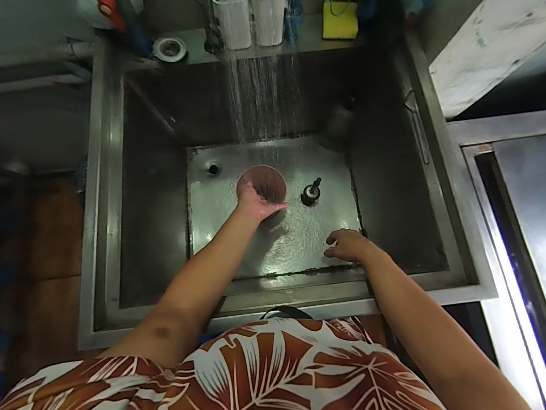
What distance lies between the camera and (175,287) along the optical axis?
0.354m

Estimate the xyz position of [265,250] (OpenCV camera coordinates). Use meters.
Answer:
(-0.030, 0.161, 0.854)

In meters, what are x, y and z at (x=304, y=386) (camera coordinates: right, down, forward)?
(0.026, 0.151, 0.200)

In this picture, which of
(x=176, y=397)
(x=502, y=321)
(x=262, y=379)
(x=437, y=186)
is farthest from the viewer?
(x=502, y=321)

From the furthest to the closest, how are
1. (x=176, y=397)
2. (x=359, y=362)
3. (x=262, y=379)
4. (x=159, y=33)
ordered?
(x=159, y=33) → (x=359, y=362) → (x=262, y=379) → (x=176, y=397)

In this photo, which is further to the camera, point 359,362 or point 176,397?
point 359,362

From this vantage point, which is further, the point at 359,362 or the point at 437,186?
the point at 437,186

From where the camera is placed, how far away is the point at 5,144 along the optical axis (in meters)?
1.112

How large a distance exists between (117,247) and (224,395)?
1.281ft

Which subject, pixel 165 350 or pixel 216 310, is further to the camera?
pixel 216 310

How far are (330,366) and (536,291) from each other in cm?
81.5

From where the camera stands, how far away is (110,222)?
469 millimetres

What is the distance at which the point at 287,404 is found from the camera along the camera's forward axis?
18.4 cm

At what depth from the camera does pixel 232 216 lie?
455 mm

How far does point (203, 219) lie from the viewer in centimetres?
86.5

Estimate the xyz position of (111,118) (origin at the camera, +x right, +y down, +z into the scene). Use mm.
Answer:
(-358, -191, 522)

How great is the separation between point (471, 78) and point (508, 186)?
348 mm

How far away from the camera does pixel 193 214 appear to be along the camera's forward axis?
34.25 inches

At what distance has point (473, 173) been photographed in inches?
28.50

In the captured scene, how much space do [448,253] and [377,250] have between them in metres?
0.141

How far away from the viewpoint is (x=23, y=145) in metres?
1.199

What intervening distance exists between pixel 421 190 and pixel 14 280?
1812mm

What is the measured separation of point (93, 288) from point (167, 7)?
64.6 cm
